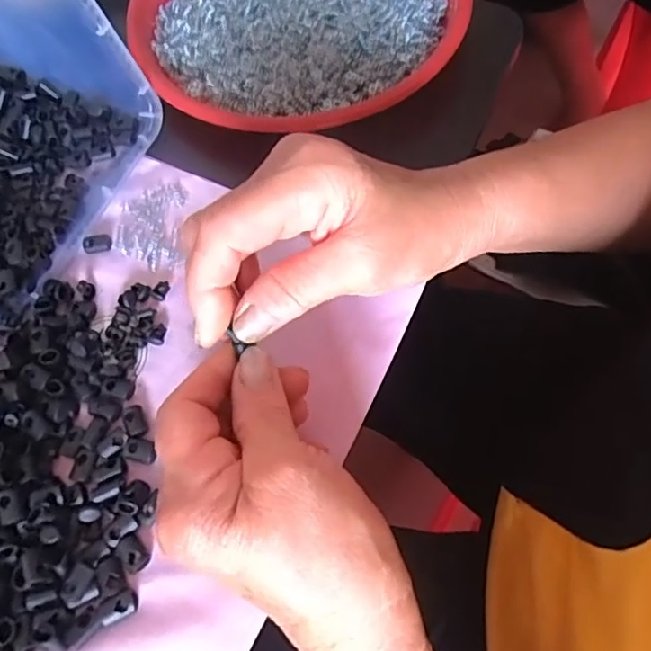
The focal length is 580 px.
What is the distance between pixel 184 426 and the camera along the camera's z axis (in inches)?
9.14

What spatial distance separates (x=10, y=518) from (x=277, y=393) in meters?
0.139

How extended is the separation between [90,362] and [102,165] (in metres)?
0.135

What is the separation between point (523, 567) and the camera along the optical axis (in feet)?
0.995

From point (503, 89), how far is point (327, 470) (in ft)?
3.328

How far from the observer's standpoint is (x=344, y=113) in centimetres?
34.5

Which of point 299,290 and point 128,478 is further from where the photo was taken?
point 128,478

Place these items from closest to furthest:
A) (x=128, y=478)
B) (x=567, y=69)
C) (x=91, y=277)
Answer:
(x=128, y=478) < (x=91, y=277) < (x=567, y=69)

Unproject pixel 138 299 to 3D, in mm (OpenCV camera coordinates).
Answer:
(-105, -16, 335)

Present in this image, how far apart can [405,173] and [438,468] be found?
14.03 inches

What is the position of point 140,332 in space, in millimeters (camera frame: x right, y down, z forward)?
(-100, 2, 325)

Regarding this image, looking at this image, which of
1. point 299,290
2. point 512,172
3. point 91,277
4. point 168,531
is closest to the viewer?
point 168,531

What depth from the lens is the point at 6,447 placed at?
29.5cm

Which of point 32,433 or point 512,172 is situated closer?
point 512,172

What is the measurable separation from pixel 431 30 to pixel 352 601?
35.3cm

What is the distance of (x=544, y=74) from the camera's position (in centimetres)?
100.7

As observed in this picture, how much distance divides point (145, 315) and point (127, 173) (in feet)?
0.346

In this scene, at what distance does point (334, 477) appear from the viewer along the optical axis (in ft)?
0.739

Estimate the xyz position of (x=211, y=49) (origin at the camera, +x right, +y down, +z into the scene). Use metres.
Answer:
(-0.080, -0.195, 0.392)

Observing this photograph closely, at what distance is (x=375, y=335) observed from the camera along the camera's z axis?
0.310 m

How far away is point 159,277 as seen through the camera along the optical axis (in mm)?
339

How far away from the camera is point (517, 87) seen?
1033 millimetres

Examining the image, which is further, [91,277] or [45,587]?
[91,277]
